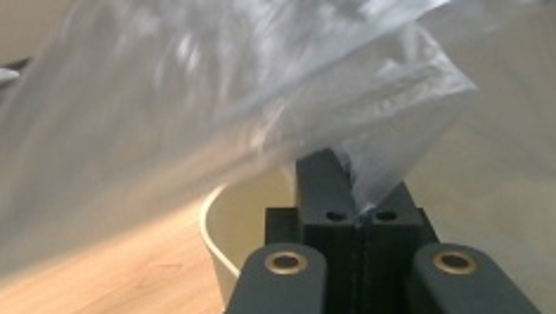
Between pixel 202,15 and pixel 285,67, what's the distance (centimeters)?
2.3 centimeters
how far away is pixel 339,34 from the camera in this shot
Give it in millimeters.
100 millimeters
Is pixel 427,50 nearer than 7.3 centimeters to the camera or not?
no
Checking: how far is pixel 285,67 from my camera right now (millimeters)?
103 millimeters
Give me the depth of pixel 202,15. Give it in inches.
4.4 inches
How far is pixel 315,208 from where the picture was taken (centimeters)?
8.4 centimeters
